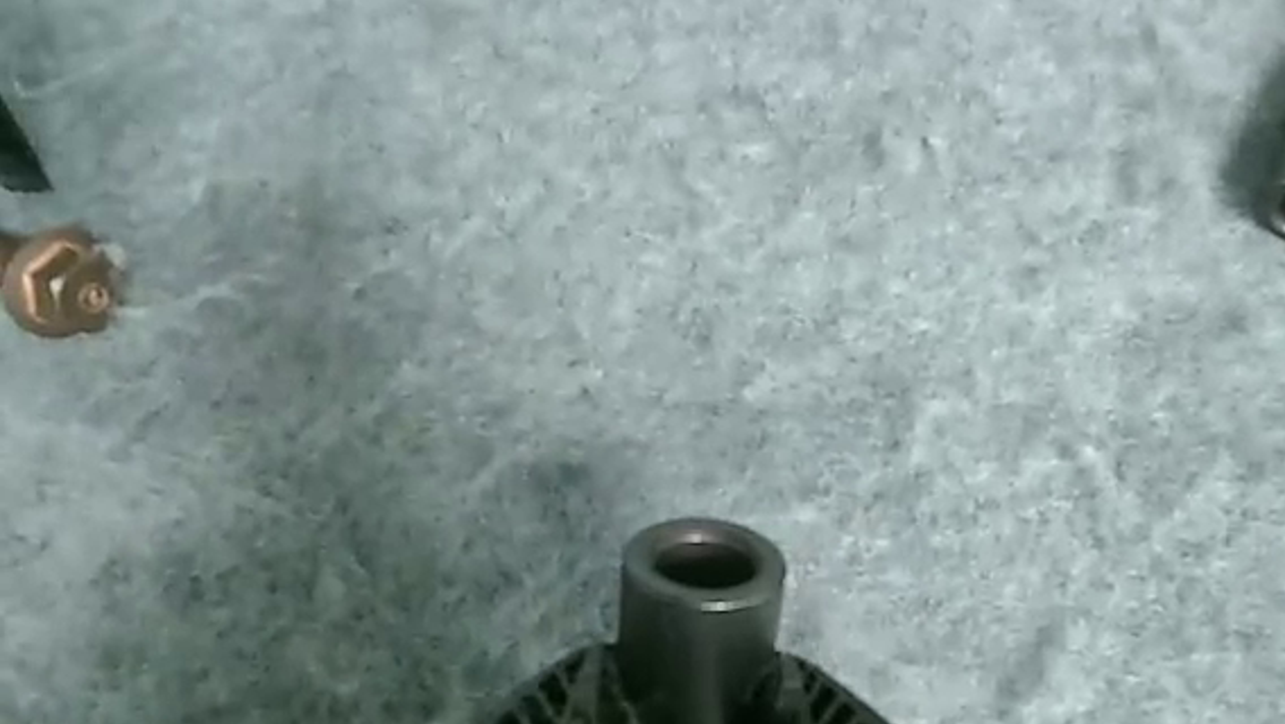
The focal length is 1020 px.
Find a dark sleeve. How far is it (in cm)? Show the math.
Pixel: (702, 670)
Edge pixels: (615, 673), (777, 684)
Apparent size = √((777 − 615)² + (684 − 673)²) = 162 px
Real size ≈ 2.0 cm
Distance from the camera = focal length × real size / apparent size = 1020 × 2.0 / 162 = 12.6 cm
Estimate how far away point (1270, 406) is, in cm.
17.2
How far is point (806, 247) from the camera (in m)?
0.186
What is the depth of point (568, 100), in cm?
19.7
